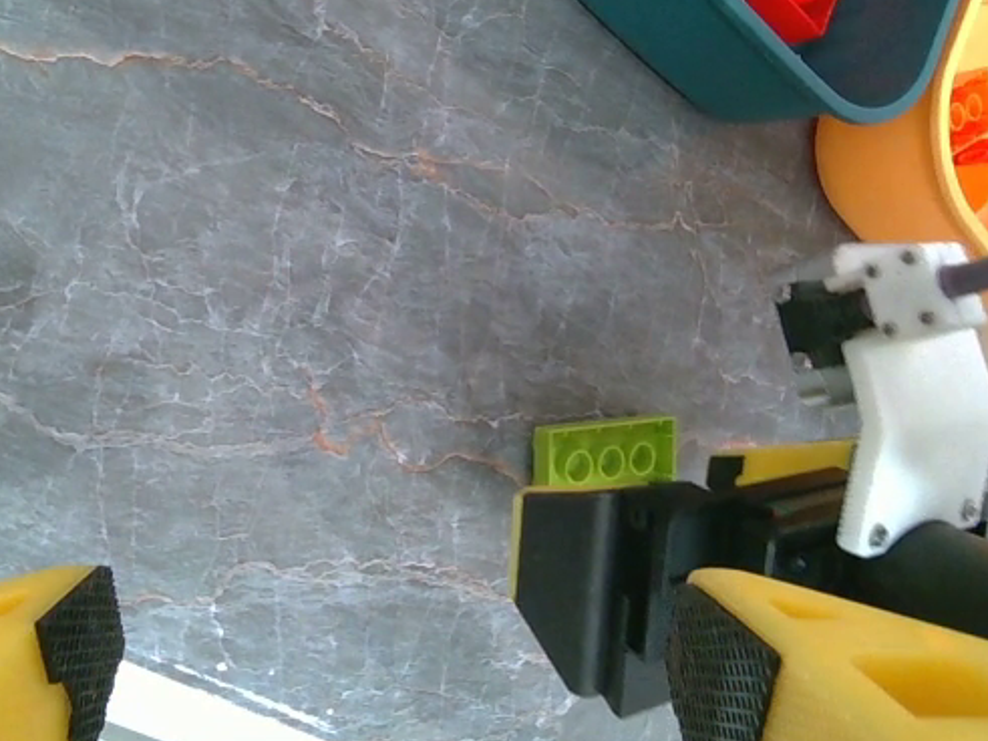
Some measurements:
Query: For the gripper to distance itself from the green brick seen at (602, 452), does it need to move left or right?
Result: Left
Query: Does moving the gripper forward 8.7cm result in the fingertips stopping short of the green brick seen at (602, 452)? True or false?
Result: True
